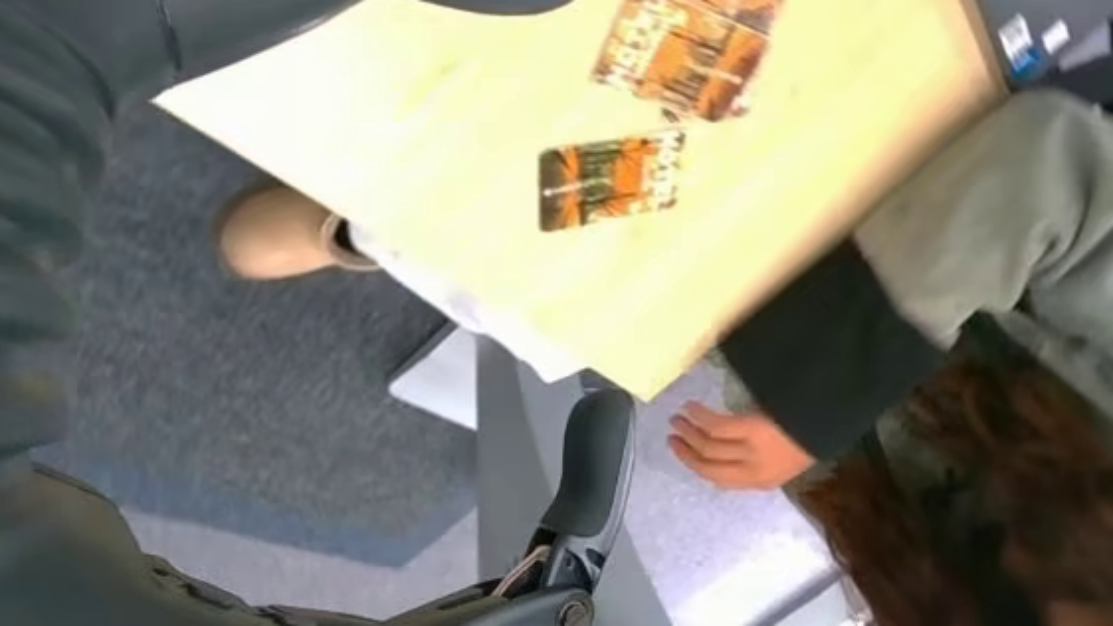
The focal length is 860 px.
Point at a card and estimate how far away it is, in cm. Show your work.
Pixel: (608, 179)
Opposite edges: (539, 191), (678, 169)
Apparent size = √((678 − 539)² + (191 − 169)²) = 141 px
Physical size ≈ 8.2 cm
Depth = focal length × physical size / apparent size = 860 × 8.2 / 141 = 50.0 cm
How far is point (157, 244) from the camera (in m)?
1.160
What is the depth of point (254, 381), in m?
1.397
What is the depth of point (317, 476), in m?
1.620
